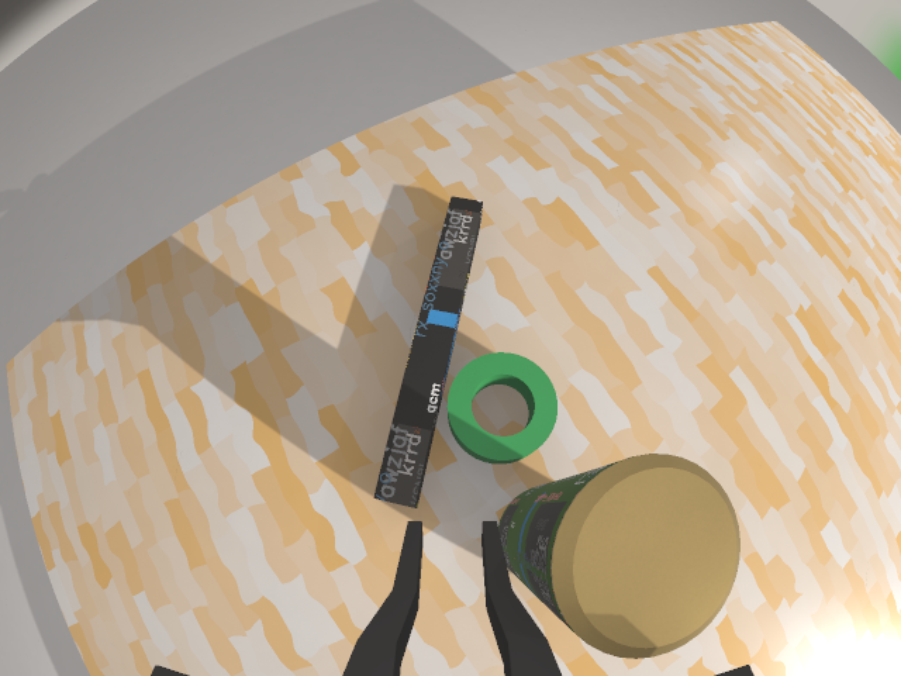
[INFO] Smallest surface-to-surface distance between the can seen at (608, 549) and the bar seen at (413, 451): 42 mm
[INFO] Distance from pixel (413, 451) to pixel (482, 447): 33 mm
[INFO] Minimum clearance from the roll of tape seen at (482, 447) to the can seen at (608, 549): 16 mm
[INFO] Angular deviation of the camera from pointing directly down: 22°
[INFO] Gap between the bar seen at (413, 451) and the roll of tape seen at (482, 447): 4 mm
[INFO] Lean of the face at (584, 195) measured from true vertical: 90°
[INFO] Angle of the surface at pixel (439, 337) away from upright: 90°
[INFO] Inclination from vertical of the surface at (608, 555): 90°
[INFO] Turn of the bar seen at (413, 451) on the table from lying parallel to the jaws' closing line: 78°
